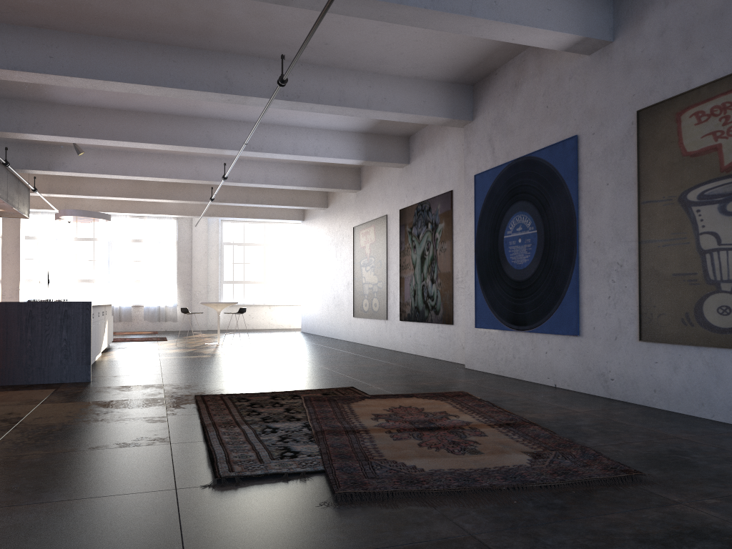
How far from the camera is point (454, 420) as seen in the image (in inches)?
192

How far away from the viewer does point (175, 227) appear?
69.2 feet

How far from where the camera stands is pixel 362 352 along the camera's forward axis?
11903 millimetres

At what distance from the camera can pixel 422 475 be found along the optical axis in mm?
3365

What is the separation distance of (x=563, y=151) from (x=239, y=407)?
14.0ft

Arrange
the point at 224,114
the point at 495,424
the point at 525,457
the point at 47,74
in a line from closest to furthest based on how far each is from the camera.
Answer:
the point at 525,457, the point at 495,424, the point at 47,74, the point at 224,114

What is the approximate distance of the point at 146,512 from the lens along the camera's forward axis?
9.41 ft

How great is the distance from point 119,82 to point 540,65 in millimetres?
4840

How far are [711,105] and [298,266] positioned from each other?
61.1 ft

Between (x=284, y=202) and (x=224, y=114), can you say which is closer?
(x=224, y=114)

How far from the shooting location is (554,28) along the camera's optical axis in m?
5.91

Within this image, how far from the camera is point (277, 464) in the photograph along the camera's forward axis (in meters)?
3.60

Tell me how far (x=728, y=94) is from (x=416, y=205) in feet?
22.1

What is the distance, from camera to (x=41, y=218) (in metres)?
19.6

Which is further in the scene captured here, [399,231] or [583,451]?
[399,231]

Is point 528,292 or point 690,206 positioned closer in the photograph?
point 690,206

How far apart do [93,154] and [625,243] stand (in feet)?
34.6

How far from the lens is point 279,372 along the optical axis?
8478mm

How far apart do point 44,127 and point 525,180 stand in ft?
23.6

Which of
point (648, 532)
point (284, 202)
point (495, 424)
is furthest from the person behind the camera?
point (284, 202)

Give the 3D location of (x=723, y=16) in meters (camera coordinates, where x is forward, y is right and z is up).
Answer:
(4.96, 2.59, 2.13)

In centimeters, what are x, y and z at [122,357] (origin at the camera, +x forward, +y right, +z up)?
(1098, -469, -119)

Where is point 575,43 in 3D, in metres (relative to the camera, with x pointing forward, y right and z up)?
(6.18, 1.78, 2.39)
